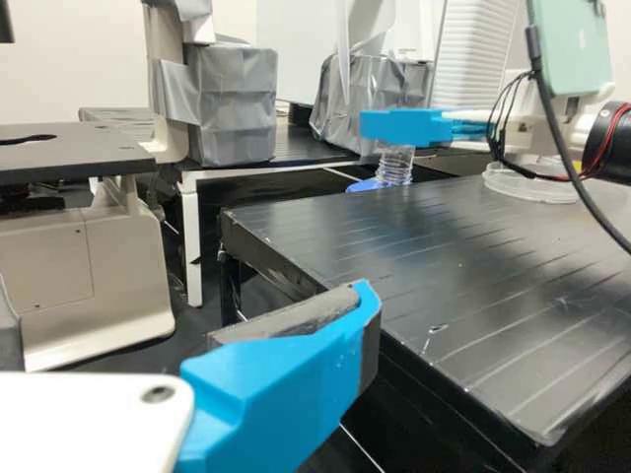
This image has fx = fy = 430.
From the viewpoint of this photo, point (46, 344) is 37.5 cm away.
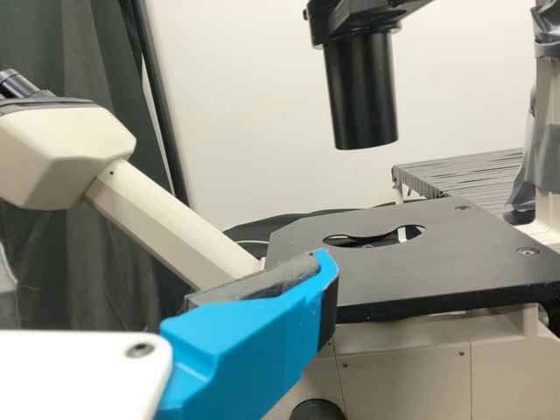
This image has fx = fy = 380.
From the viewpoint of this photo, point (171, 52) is 114.4 cm away.
